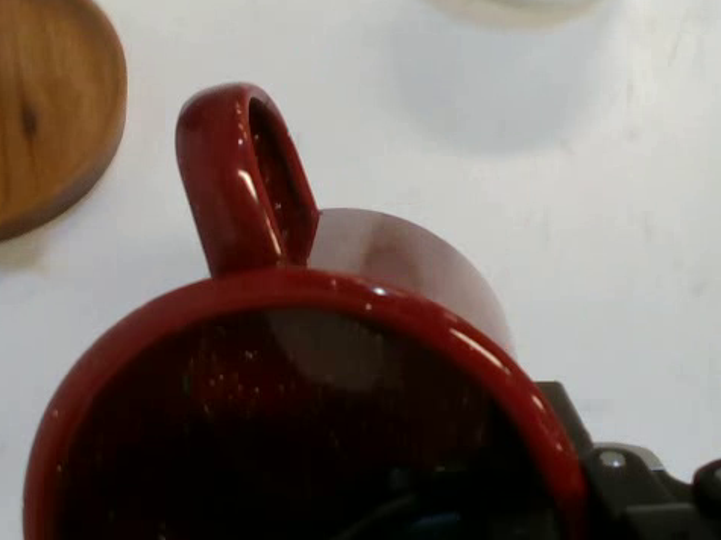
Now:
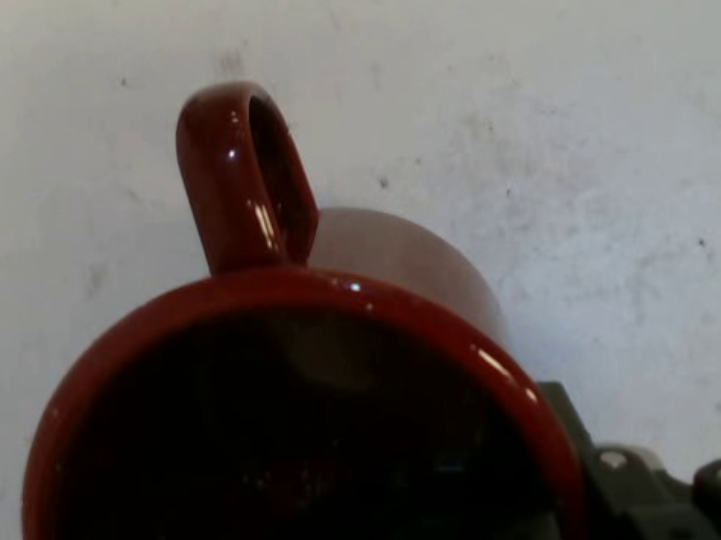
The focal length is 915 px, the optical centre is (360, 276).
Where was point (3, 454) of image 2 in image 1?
out of view
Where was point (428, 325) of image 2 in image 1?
moved
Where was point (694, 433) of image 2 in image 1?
out of view
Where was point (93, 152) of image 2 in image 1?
hidden
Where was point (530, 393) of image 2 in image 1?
on the gripper
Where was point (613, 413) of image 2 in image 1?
out of view
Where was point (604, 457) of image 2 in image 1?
on the gripper
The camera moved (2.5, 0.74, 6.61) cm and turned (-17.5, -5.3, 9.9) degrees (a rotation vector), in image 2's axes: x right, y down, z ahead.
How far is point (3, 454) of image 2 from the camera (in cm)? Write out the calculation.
Match in image 1: out of view, so can't triangulate
Estimated depth ≈ 26.2 cm
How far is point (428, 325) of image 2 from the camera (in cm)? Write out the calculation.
Match in image 1: it moved, so can't triangulate
Estimated depth ≈ 13.1 cm
